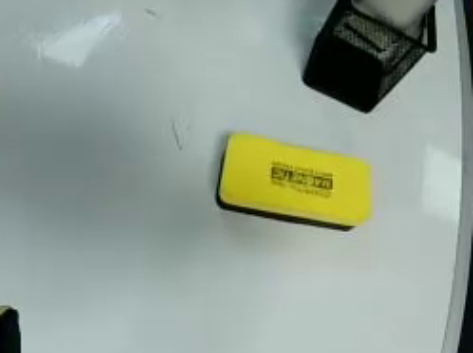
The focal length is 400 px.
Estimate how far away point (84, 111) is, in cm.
28.5
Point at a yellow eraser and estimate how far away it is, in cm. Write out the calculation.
Position in the image: (276, 181)
Endpoints: (223, 168), (371, 198)
Span in the image = √((371 − 223)² + (198 − 168)²) = 151 px
Physical span ≈ 10.8 cm
Depth = focal length × physical span / span in the image = 400 × 10.8 / 151 = 28.6 cm
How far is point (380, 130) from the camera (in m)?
0.346
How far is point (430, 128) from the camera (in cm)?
36.4
